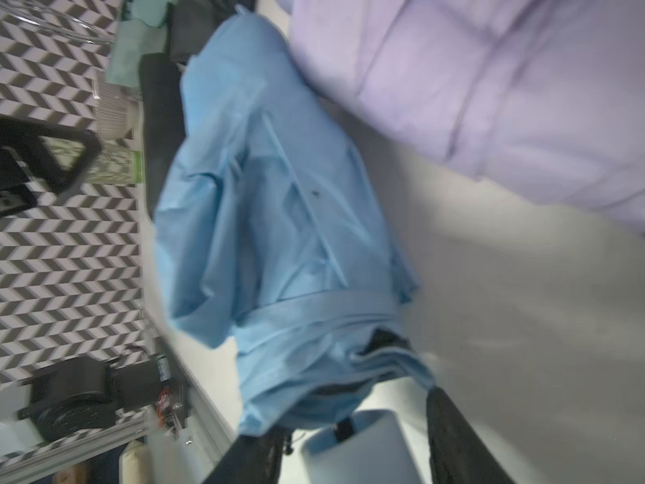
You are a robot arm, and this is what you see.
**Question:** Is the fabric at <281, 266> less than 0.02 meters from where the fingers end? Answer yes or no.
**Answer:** no

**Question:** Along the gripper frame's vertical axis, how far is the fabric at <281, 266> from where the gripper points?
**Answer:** up by 0.045 meters

